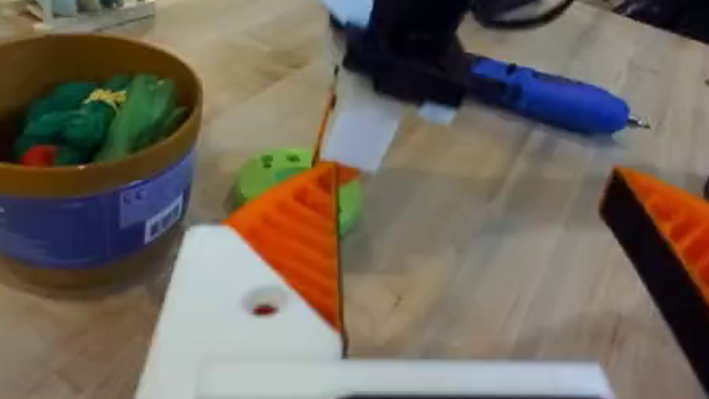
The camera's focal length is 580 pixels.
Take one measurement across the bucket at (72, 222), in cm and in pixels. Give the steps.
Actual size ≈ 15.6 cm
Opposite edges: (63, 35), (63, 288)
Apparent size = 288 - 35 = 253 px
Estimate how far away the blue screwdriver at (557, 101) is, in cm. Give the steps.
Actual size ≈ 4.6 cm
Opposite edges: (551, 125), (563, 79)
Apparent size = √((563 - 551)² + (125 - 79)²) = 48 px
Distance from the camera = focal length · actual size / apparent size = 580 · 4.6 / 48 = 55.6 cm
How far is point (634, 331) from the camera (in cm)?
37.9
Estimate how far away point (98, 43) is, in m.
0.371
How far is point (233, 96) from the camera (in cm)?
52.3
